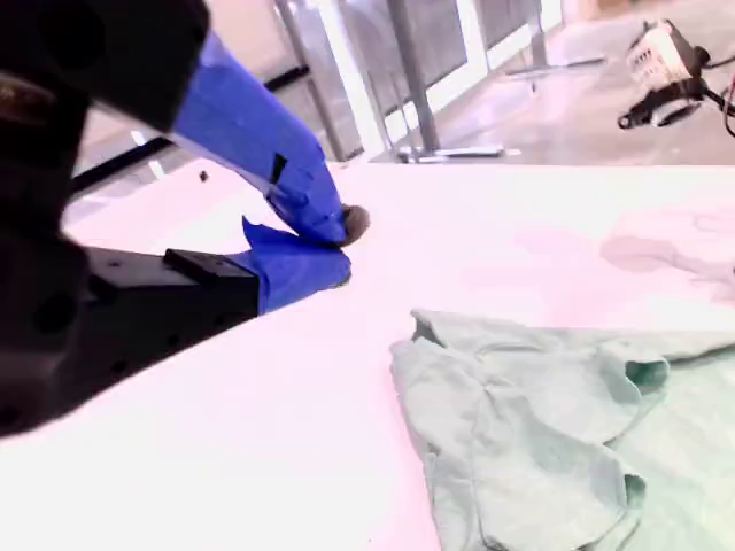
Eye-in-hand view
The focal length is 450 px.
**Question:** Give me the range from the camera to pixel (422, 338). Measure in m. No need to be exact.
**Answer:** ~0.23 m

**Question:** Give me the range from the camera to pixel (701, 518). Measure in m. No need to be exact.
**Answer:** ~0.15 m

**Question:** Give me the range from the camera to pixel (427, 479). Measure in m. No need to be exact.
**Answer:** ~0.18 m

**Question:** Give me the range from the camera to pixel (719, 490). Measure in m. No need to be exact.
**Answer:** ~0.15 m

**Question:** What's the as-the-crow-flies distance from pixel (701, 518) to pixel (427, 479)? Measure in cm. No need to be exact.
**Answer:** ~9 cm

